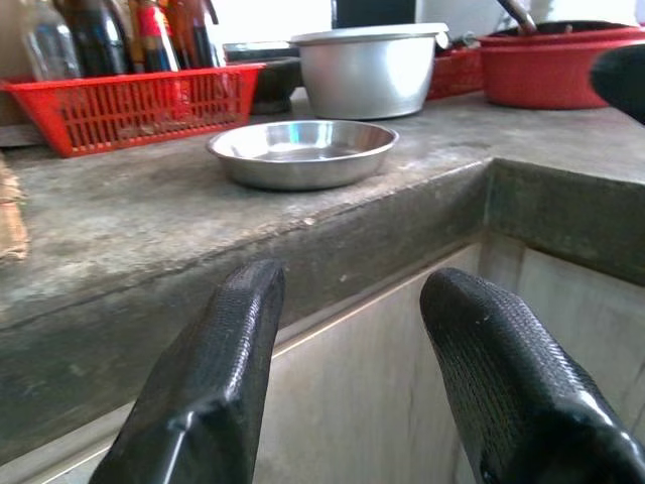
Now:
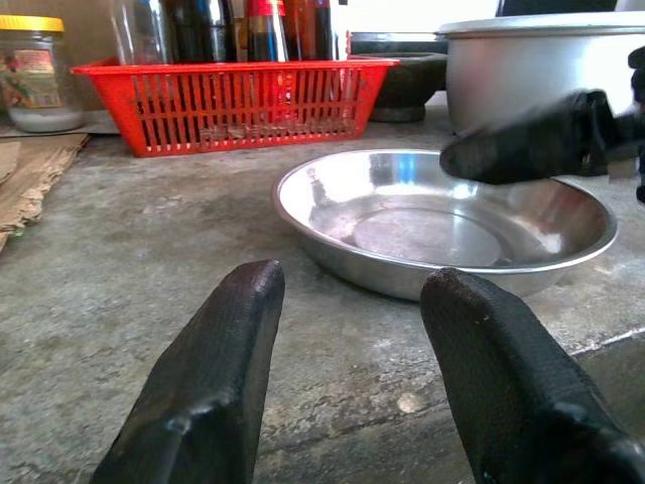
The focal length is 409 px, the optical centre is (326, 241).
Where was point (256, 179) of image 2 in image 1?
[178, 158]
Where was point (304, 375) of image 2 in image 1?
[256, 221]
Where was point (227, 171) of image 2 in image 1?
[152, 157]
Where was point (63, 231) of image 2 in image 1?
[51, 201]
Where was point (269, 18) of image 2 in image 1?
[158, 37]
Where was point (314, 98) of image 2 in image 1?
[206, 97]
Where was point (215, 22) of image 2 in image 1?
[113, 42]
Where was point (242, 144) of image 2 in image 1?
[153, 139]
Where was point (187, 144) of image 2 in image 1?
[108, 143]
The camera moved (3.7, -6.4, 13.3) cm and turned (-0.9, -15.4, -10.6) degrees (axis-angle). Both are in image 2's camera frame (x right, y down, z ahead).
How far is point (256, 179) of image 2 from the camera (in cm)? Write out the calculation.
In image 1: (178, 158)
Lens distortion: small
Without the rotation = (178, 158) rotated by (0.9, 15.4, 10.6) degrees = (310, 141)
Parallax in x = 310 - 256 = 54 px
Pixels from centre = 310 - 326 = -16 px
Depth = (focal length * move right - pixels from centre * move ahead) / parallax = (409 * 3.7 - (-16) * 13.3) / 54 = (1513.3 - (-212.8)) / 54 = 1726.1 / 54 = 32.0 cm
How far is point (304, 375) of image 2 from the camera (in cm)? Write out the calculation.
In image 1: (256, 221)
Lens distortion: small
Without the rotation = (256, 221) rotated by (0.9, 15.4, 10.6) degrees = (372, 212)
Parallax in y = 212 - 375 = -163 px
Pixels from centre = 212 - 241 = -29 px
Depth = (focal length * move down - pixels from centre * move ahead) / parallax = (409 * (-6.4) - (-29) * 13.3) / (-163) = (-2617.6 - (-385.7)) / (-163) = -2231.9 / (-163) = 13.7 cm
